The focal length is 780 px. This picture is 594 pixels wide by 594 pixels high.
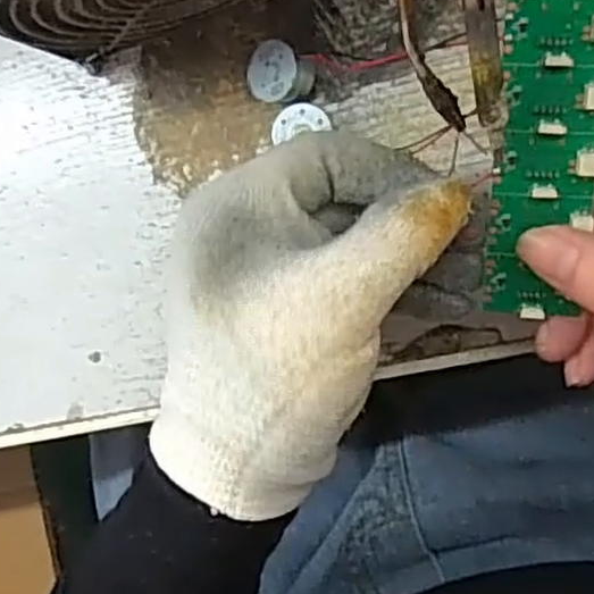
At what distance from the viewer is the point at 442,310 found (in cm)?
26.3

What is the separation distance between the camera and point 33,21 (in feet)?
0.805

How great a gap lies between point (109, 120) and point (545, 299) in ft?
0.617

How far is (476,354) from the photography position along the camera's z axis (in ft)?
0.999

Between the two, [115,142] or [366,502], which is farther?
[366,502]

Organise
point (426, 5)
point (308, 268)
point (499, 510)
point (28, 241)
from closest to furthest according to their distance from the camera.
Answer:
point (308, 268) < point (426, 5) < point (28, 241) < point (499, 510)

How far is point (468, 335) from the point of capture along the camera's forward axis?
30.6 centimetres

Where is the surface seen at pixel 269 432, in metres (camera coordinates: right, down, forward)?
(-0.008, 0.037, 0.224)

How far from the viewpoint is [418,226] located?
218 millimetres

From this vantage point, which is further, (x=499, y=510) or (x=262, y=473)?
(x=499, y=510)

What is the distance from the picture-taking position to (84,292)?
328 mm

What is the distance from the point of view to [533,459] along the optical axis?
16.02 inches

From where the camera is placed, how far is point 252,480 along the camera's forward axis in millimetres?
231

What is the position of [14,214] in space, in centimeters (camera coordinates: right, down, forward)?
(-12.2, -3.6, 33.1)

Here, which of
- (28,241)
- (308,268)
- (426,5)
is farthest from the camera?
(28,241)

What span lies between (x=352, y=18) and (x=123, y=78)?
0.099 metres

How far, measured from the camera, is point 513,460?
1.346 feet

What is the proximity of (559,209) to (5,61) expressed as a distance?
23.5 cm

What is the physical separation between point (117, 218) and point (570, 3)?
195mm

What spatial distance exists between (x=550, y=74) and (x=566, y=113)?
0.013 meters

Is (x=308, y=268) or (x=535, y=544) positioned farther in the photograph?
(x=535, y=544)

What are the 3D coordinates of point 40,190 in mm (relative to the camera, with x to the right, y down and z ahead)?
(-110, -46, 328)
